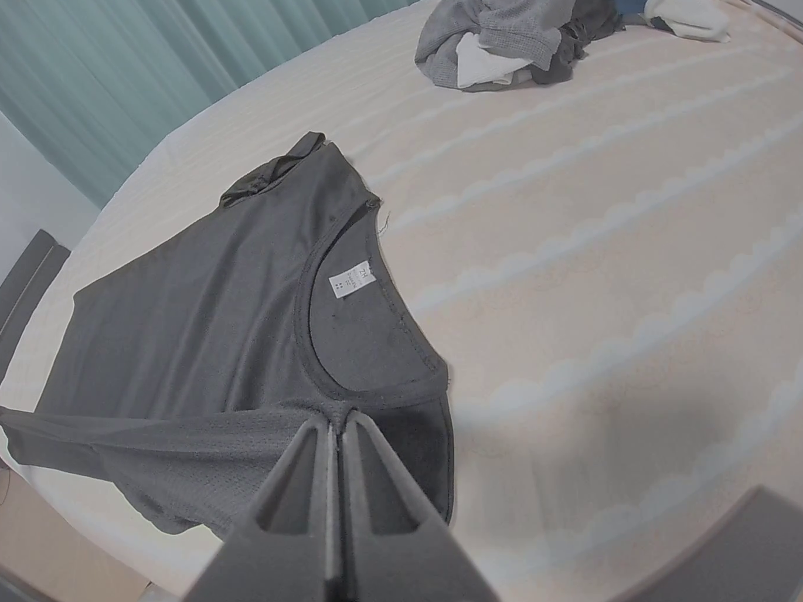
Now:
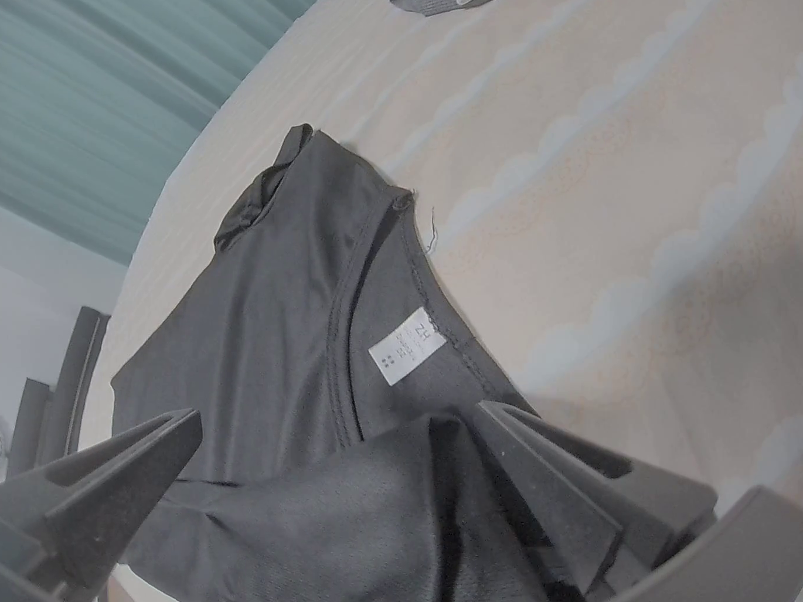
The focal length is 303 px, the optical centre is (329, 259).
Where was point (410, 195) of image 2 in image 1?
[379, 201]
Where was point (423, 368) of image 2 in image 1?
[359, 292]
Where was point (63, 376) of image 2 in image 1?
[1, 292]
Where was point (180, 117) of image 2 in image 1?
[198, 82]
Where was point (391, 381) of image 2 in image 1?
[338, 296]
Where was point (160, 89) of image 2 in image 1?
[189, 50]
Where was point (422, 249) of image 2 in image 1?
[375, 231]
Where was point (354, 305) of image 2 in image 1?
[325, 255]
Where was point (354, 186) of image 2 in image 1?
[345, 185]
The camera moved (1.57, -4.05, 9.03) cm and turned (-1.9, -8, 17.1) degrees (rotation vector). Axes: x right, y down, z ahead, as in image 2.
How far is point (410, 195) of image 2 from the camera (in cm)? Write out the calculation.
In image 1: (379, 201)
Lens distortion: small
Without the rotation = (379, 201) rotated by (1.9, 8, -17.1) degrees = (402, 170)
Disparity in y = 170 - 195 = -25 px
Pixels from centre = 170 - 259 = -89 px
Depth = (focal length * move down - pixels from centre * move ahead) / disparity = (303 * (-4.05) - (-89) * 9.03) / (-25) = (-1227.15 - (-803.67)) / (-25) = -423.48 / (-25) = 16.9 cm
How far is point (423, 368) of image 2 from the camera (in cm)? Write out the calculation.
In image 1: (359, 292)
Lens distortion: small
Without the rotation = (359, 292) rotated by (1.9, 8, -17.1) degrees = (409, 266)
Disparity in y = 266 - 368 = -102 px
Pixels from centre = 266 - 259 = 7 px
Depth = (focal length * move down - pixels from centre * move ahead) / disparity = (303 * (-4.05) - 7 * 9.03) / (-102) = (-1227.15 - 63.21) / (-102) = -1290.36 / (-102) = 12.7 cm
